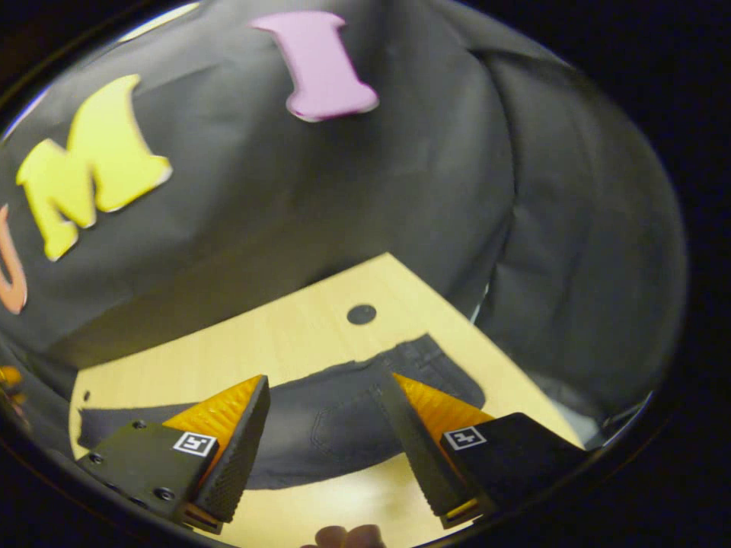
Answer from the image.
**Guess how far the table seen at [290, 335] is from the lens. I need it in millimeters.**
425 mm

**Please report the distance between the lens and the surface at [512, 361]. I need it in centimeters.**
83.3 cm

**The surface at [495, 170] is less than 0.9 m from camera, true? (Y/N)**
Y

